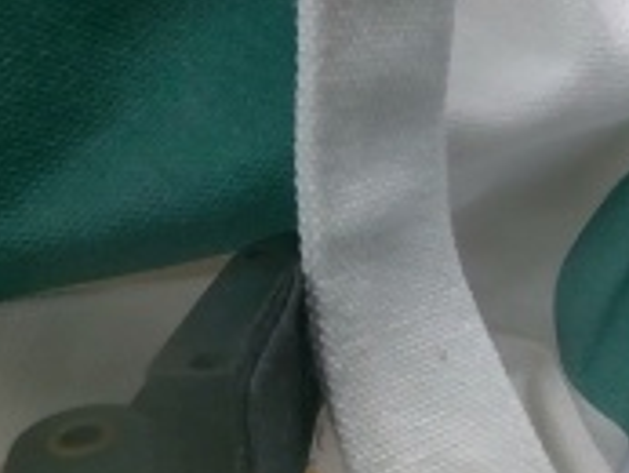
Give me the depth of the spot at (114,249).
Maybe 4.3 in.
I want the depth gap: how far behind the spot at (241,16) is the spot at (616,198)?
The spot at (616,198) sits 2.1 in further back.
I want the one farther from the camera, the spot at (532,274) or the spot at (376,318).
The spot at (532,274) is deeper.
How far does the spot at (99,471) lie from the point of view of this shot?
Roughly 2.5 in.
How much distance separates the camera from the spot at (216,45)?
About 4.4 in.
how far away is the spot at (616,198) from the spot at (241,16)
About 3.7 in apart.
